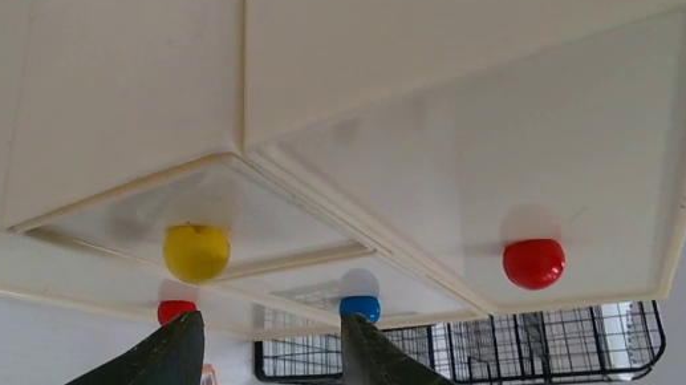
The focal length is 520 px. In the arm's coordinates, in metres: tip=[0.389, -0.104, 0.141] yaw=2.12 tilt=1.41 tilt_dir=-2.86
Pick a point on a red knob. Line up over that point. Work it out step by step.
Red knob: at (534, 263)
Spot straight below the gripper: (7, 366)
Gap right in the picture ≈ 0.054 m
Gap up in the picture ≈ 0.021 m
Picture right, in the arm's axes = (cos(yaw), sin(yaw)) = (cos(2.12), sin(2.12)) = (-0.522, 0.853)
Picture up, in the arm's axes = (-sin(yaw), cos(yaw)) = (-0.853, -0.522)
Move = gap right · picture right + gap up · picture up = 0.054 · (-0.522, 0.853) + 0.021 · (-0.853, -0.522) = (-0.046, 0.035) m
Goal = tip + move = (0.389, -0.104) + (-0.046, 0.035) = (0.343, -0.069) m
Distance to move = √((-0.046)² + 0.035²) = 0.058 m
Lined up to begin with (within 0.02 m)? 0.058 ≥ 0.02, so no
